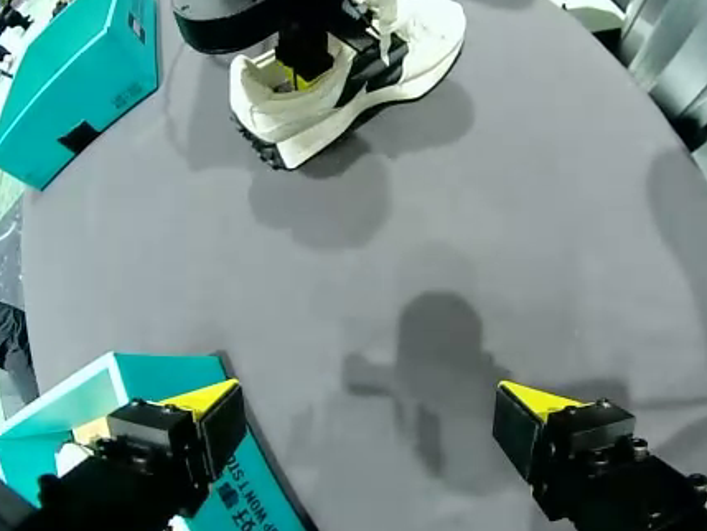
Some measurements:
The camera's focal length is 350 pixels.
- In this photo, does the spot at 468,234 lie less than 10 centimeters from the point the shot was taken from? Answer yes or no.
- no
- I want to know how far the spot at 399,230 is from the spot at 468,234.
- about 6.4 centimeters
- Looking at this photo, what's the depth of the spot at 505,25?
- about 35.9 centimeters
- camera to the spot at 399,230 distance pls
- about 31.4 centimeters
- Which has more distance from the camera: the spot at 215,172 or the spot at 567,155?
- the spot at 215,172
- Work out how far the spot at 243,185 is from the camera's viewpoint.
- about 35.0 centimeters
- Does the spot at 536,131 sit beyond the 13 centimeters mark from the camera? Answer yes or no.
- yes
